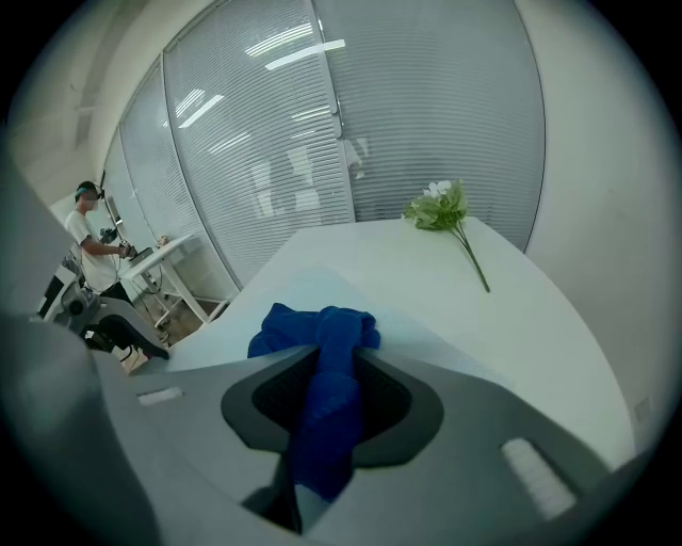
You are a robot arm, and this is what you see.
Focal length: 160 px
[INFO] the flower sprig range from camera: 30 centimeters.
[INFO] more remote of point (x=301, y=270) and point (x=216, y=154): Point (x=216, y=154).
